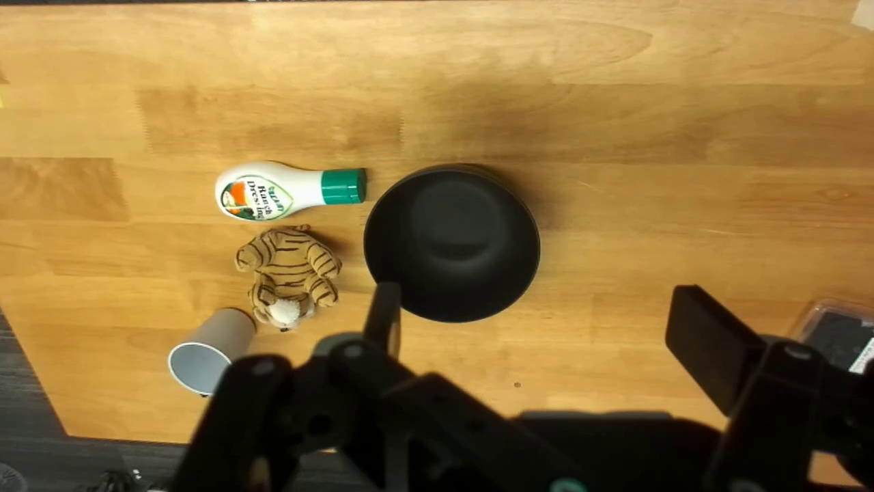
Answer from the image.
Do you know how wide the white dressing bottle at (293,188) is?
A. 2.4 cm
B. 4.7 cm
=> B
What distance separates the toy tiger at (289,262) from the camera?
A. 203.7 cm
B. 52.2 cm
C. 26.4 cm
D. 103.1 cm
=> B
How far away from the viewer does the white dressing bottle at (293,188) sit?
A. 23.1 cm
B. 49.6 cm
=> B
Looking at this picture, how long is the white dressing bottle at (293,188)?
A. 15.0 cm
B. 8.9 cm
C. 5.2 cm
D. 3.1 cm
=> A
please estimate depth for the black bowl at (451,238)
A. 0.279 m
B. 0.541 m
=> B
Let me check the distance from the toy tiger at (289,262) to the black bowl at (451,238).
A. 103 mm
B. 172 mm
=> B
